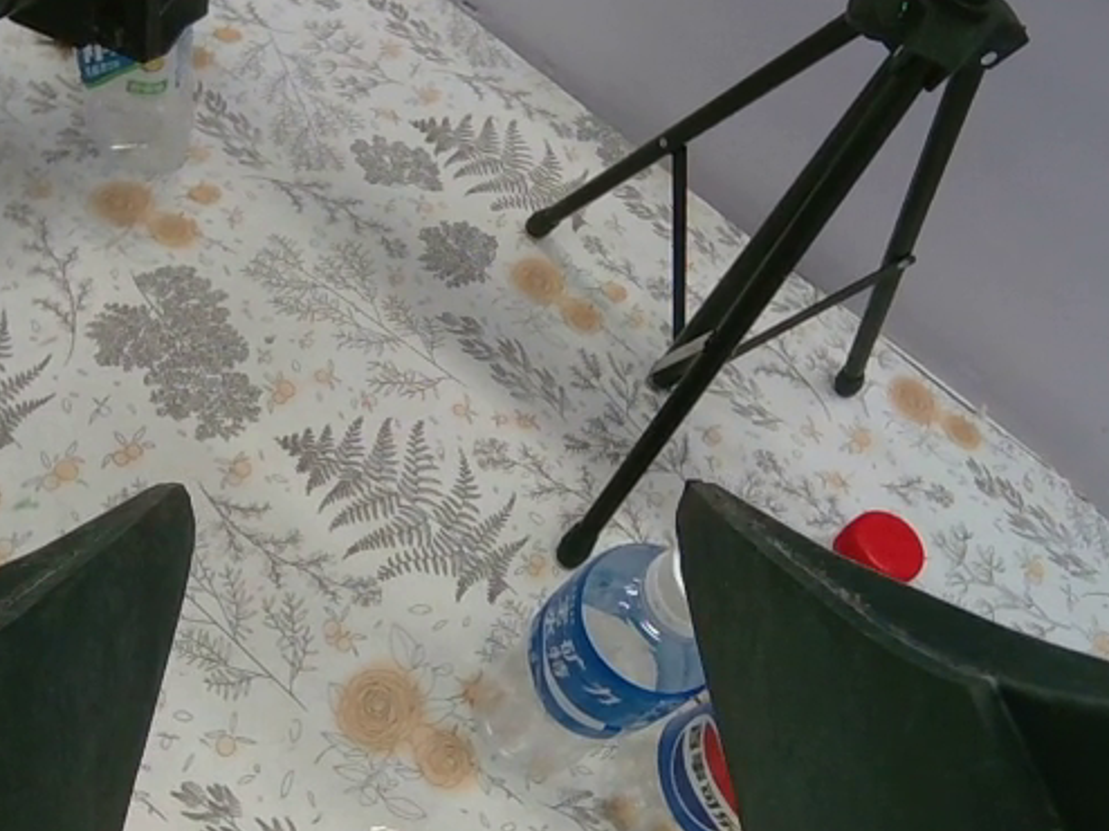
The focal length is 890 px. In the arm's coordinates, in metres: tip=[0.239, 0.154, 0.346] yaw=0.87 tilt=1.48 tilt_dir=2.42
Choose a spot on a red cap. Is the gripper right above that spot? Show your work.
Red cap: at (878, 544)
Going straight down, the gripper lands at: (298, 818)
Gap right in the image ≈ 0.212 m
Gap up in the image ≈ 0.081 m
Image right, in the arm's axes = (cos(yaw), sin(yaw)) = (cos(0.87), sin(0.87)) = (0.645, 0.764)
Image up, in the arm's axes = (-sin(yaw), cos(yaw)) = (-0.764, 0.645)
Move = gap right × image right + gap up × image up = 0.212 × (0.645, 0.764) + 0.081 × (-0.764, 0.645) = (0.075, 0.214) m
Target = tip + move = (0.239, 0.154) + (0.075, 0.214) = (0.314, 0.368) m
Distance to move = √(0.075² + 0.214²) = 0.227 m
Lined up (within 0.02 m)? 0.227 ≥ 0.02, so no
